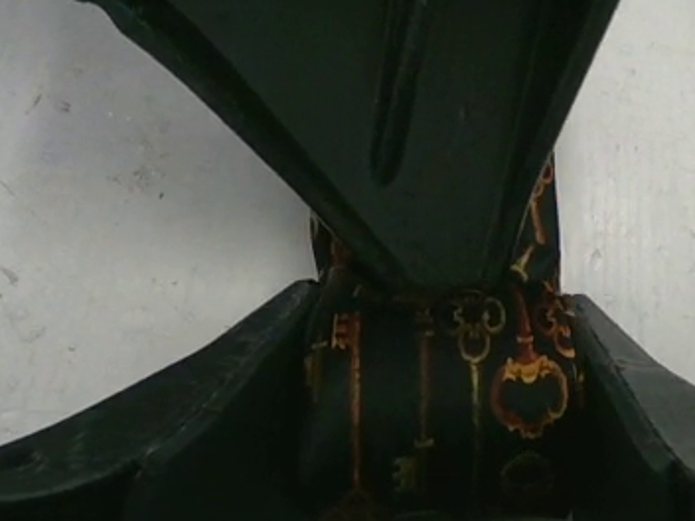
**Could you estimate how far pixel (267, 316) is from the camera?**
I'd estimate 127 millimetres.

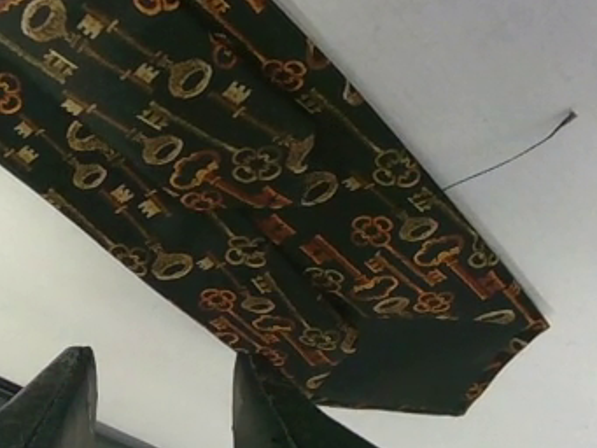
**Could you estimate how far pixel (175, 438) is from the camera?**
I'd estimate 273 millimetres.

